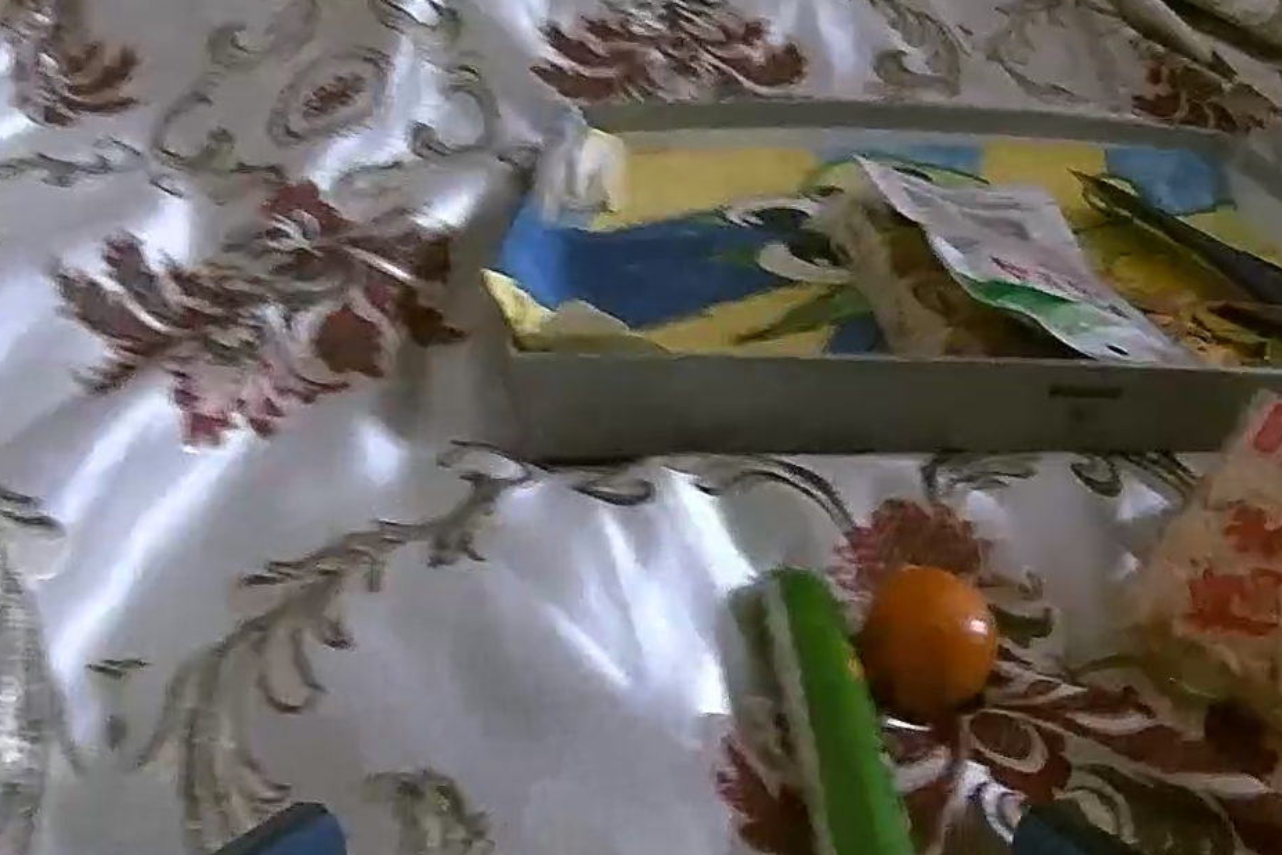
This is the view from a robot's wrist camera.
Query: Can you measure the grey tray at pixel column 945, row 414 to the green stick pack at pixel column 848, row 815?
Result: about 13.6 cm
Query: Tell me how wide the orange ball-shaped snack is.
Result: about 3.4 cm
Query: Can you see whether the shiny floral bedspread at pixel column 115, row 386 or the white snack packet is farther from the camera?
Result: the white snack packet
